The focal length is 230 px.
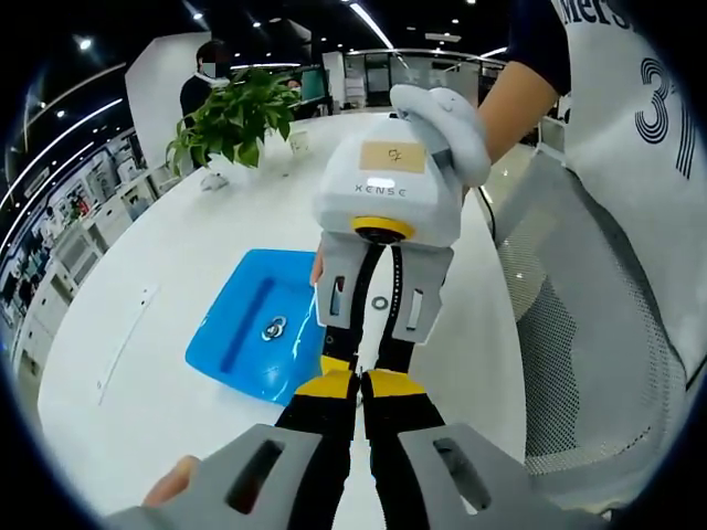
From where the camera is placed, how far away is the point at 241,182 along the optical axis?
62.1 centimetres

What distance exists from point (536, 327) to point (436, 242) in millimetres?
254

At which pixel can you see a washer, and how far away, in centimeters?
[273, 327], 25.5 centimeters

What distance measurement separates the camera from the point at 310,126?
3.876 feet

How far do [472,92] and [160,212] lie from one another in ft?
20.613

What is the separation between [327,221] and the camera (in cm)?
10.1

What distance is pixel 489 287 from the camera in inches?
10.73

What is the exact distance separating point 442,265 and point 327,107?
1926 millimetres

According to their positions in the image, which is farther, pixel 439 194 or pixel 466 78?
pixel 466 78

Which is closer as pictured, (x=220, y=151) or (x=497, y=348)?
(x=497, y=348)

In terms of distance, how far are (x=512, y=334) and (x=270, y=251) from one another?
1.016ft

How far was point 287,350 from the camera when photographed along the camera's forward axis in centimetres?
23.4

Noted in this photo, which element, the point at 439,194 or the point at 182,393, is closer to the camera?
the point at 439,194

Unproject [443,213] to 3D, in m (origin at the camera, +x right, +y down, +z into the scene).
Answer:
(0.034, -0.021, 0.086)

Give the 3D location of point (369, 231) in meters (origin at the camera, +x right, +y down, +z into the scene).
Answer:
(0.005, -0.015, 0.097)

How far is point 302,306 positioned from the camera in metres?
0.275

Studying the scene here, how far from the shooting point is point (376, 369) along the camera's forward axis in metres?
0.143

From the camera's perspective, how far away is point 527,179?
283 mm
